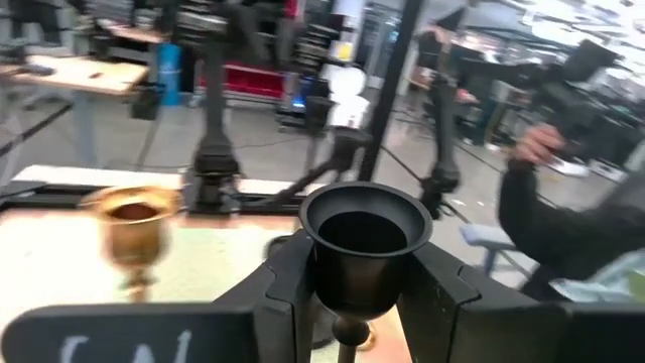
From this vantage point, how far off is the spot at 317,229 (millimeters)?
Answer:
95 mm.
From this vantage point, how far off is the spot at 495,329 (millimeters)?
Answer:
49 mm.
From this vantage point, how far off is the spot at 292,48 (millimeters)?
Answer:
401 mm.
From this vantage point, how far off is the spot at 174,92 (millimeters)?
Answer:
3861 mm.
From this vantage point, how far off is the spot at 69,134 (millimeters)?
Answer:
2669 mm.
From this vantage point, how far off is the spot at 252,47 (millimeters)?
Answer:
342 mm.
